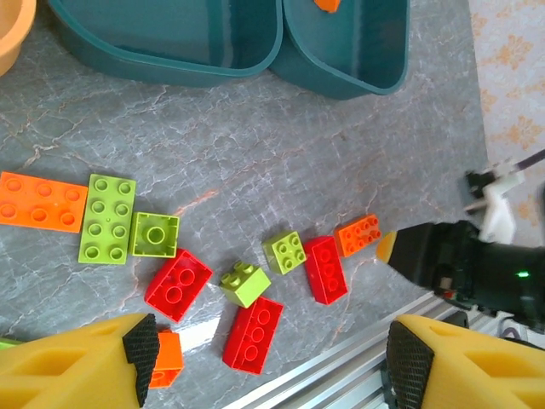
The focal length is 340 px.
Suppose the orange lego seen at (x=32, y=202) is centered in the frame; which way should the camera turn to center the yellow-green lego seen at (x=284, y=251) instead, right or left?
Right.
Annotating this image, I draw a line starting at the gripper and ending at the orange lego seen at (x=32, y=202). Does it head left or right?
Left.
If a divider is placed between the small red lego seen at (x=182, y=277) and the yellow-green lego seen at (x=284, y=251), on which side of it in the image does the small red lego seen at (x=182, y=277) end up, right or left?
Left.
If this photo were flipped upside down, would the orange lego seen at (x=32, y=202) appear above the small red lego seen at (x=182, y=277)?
No.
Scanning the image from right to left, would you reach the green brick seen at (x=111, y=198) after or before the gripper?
After.
